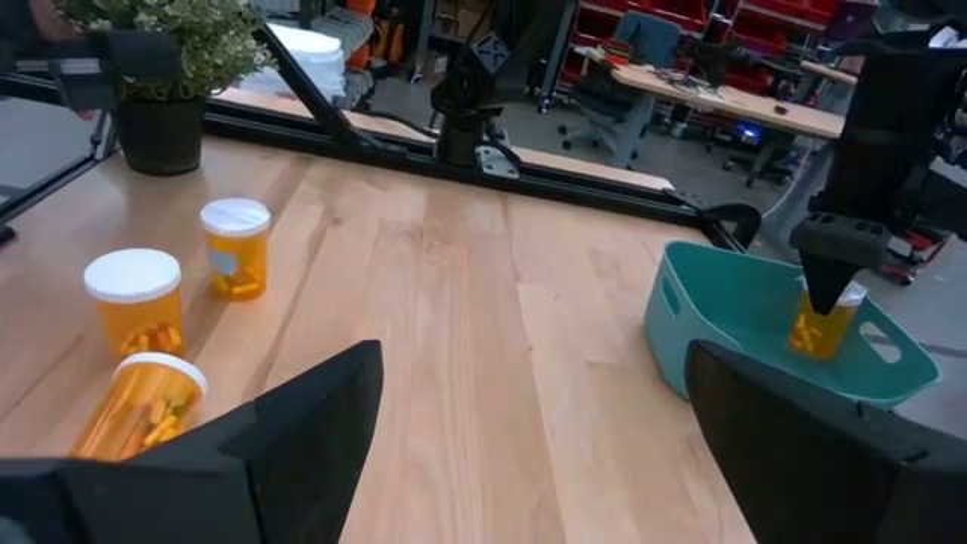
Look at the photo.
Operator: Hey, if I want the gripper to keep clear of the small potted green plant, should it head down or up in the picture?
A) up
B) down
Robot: B) down
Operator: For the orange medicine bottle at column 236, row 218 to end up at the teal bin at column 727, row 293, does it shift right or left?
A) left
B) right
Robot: B) right
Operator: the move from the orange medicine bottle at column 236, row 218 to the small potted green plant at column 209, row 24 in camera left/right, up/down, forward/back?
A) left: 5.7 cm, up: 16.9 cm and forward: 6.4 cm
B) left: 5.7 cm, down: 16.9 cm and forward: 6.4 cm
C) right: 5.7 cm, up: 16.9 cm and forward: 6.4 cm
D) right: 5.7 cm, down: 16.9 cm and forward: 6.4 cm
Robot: A) left: 5.7 cm, up: 16.9 cm and forward: 6.4 cm
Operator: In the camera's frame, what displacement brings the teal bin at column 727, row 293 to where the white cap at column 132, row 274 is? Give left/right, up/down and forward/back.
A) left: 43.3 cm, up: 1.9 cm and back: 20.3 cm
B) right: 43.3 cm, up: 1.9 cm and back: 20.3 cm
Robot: A) left: 43.3 cm, up: 1.9 cm and back: 20.3 cm
